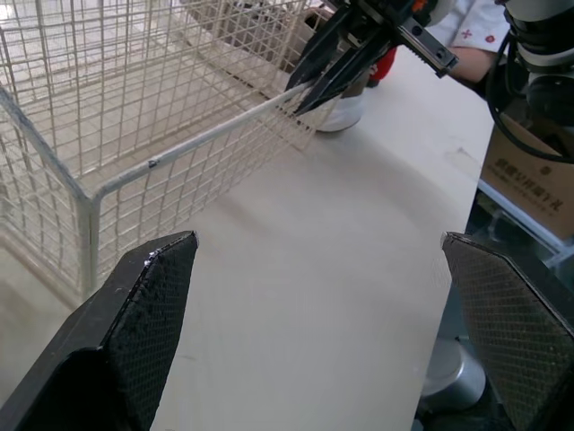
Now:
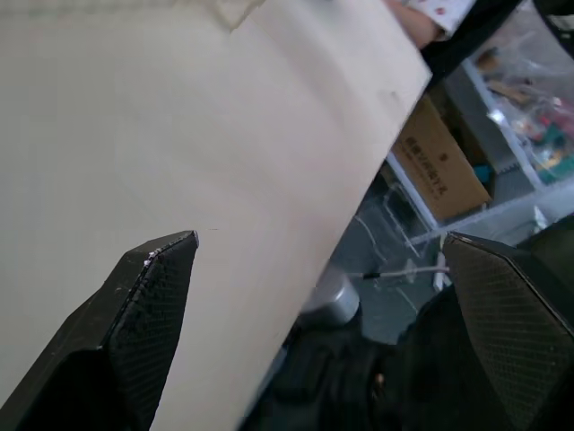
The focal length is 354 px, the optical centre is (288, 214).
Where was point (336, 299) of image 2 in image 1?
[458, 376]
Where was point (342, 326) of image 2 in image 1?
[472, 405]
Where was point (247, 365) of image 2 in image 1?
out of view
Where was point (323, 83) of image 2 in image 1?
[387, 172]
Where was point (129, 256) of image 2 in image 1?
on the gripper
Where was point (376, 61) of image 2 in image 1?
[434, 124]
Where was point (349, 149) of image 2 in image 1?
[429, 227]
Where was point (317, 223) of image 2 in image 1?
[414, 317]
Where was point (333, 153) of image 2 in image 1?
[413, 239]
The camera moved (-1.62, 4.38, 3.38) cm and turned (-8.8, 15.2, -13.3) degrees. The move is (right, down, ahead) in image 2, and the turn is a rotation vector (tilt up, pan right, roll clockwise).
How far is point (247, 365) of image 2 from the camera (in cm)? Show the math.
In image 1: out of view, so can't triangulate
Depth by eye: about 19.0 cm
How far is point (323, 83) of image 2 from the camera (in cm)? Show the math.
In image 1: (387, 172)
Lens distortion: small
With the camera's turn undone = (387, 172) rotated by (8.8, -15.2, 13.3) degrees = (306, 132)
Disparity in y = 132 - 83 = 49 px
Pixels from centre = 132 - 214 = -82 px
Depth = (focal length * move down - pixels from centre * move ahead) / disparity = (354 * 4.38 - (-82) * 3.38) / 49 = (1550.52 - (-277.16)) / 49 = 1827.68 / 49 = 37.3 cm
